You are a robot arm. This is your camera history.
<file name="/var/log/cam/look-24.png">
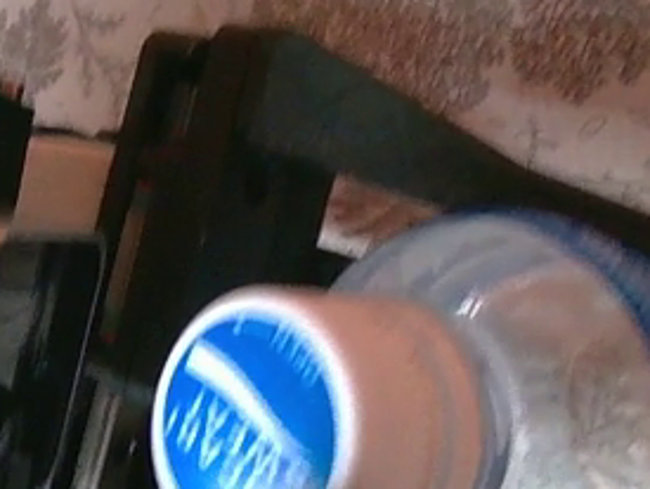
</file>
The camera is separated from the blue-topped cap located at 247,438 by 9.4 cm.
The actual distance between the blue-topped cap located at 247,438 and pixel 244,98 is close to 7.7 cm.
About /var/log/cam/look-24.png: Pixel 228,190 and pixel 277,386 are 7.1 cm apart.
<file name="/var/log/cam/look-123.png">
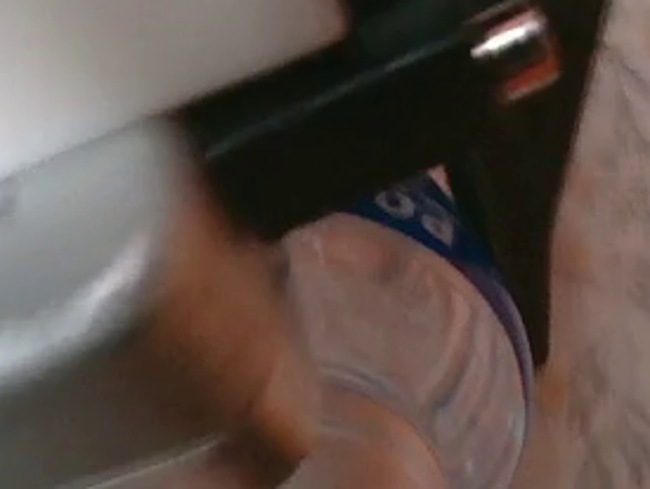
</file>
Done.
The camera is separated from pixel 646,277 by 34.0 cm.
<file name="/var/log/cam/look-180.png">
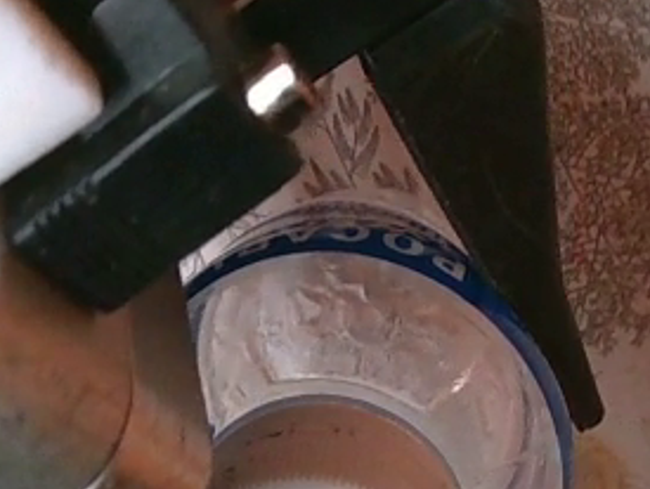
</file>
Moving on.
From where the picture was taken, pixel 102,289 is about 5.5 cm away.
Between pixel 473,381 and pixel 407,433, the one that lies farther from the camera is pixel 473,381.
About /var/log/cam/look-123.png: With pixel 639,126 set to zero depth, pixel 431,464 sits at -24.5 cm.
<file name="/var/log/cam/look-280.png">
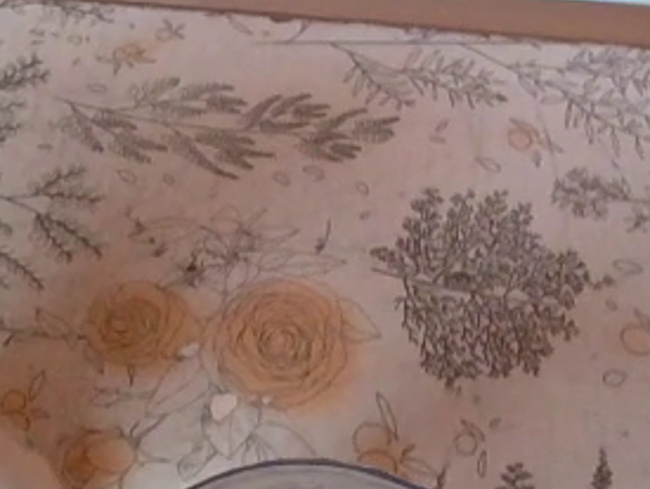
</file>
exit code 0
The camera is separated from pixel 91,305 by 25.9 cm.
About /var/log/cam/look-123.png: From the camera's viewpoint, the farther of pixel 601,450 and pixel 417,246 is pixel 601,450.
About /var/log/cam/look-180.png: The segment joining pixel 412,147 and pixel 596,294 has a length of 19.9 cm.
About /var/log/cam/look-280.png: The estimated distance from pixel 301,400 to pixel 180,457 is 3.5 cm.
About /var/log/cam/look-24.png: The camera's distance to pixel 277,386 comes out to 9.3 cm.
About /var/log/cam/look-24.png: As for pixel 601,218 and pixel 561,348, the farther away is pixel 601,218.
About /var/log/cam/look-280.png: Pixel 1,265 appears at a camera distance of 26.5 cm.
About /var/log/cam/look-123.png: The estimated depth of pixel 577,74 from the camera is 10.9 cm.
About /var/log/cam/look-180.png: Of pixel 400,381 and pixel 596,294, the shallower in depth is pixel 400,381.
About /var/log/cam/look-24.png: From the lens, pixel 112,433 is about 16.4 cm away.
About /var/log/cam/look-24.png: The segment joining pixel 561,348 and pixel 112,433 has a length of 8.5 cm.
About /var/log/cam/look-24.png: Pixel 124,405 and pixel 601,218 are 8.7 cm apart.
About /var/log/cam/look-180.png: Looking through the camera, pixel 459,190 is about 11.4 cm away.
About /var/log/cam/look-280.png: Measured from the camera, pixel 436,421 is 24.3 cm away.
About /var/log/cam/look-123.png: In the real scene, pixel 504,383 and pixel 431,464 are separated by 2.8 cm, point to point.
